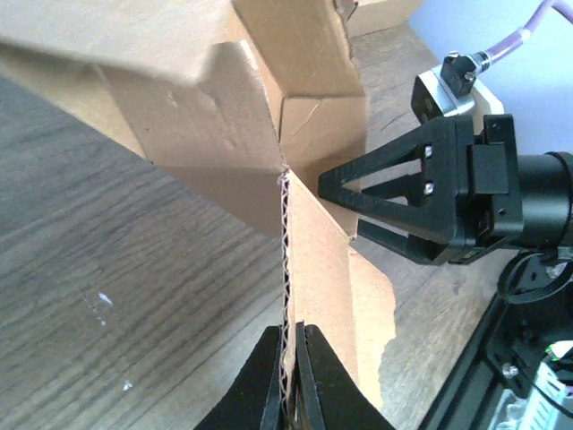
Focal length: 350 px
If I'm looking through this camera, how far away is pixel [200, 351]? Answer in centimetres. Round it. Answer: In this image, the depth of pixel [200, 351] is roughly 27 centimeters.
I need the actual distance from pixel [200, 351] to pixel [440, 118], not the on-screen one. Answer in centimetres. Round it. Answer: Measured point to point, pixel [200, 351] and pixel [440, 118] are 23 centimeters apart.
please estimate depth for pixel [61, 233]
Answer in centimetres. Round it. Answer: The camera sees pixel [61, 233] at a depth of 26 centimeters.
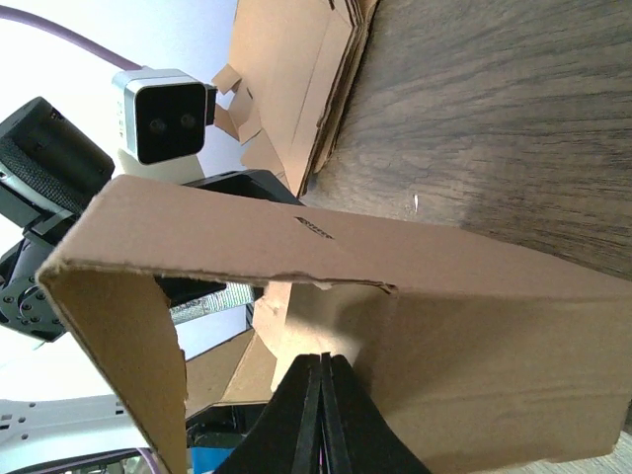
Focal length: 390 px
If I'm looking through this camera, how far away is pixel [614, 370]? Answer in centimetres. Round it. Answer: In this image, the depth of pixel [614, 370] is roughly 12 centimeters.
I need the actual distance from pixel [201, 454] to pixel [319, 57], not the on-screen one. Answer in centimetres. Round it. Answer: Measured point to point, pixel [201, 454] and pixel [319, 57] are 47 centimeters apart.
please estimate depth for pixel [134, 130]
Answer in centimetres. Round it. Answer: The camera sees pixel [134, 130] at a depth of 19 centimeters.
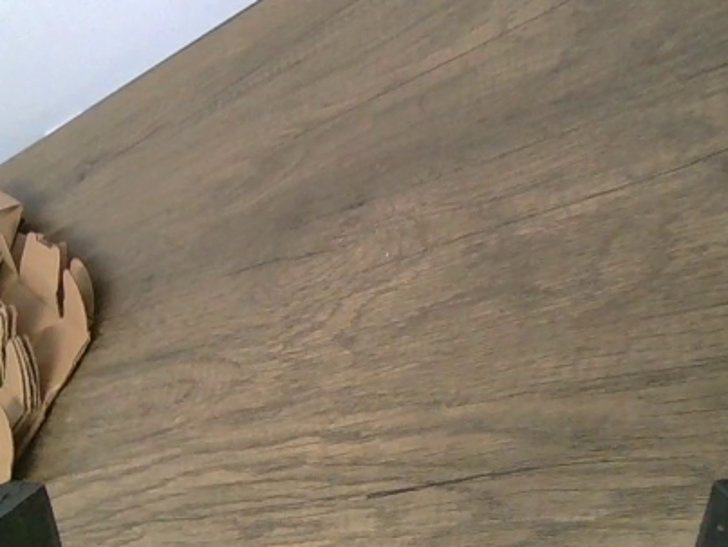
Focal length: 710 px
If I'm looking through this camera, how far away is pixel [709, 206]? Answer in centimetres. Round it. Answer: In this image, the depth of pixel [709, 206] is roughly 26 centimeters.
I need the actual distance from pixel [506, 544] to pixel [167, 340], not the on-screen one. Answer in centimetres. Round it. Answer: Measured point to point, pixel [506, 544] and pixel [167, 340] are 25 centimeters apart.
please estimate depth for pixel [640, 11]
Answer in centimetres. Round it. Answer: The camera sees pixel [640, 11] at a depth of 33 centimeters.
